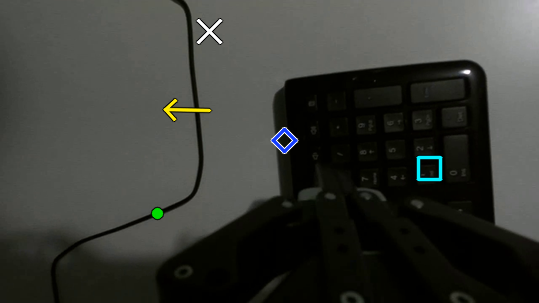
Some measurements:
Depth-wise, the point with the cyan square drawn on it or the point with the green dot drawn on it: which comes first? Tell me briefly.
the point with the cyan square drawn on it
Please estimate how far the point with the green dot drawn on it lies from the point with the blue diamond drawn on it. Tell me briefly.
approx 0.139 m
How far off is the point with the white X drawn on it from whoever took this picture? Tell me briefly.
I'd estimate 0.267 m.
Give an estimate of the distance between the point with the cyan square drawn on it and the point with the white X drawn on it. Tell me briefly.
Estimated: 0.206 m.
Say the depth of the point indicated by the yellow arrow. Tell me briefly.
About 0.281 m.
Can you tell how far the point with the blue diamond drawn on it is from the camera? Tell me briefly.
Maybe 0.257 m.
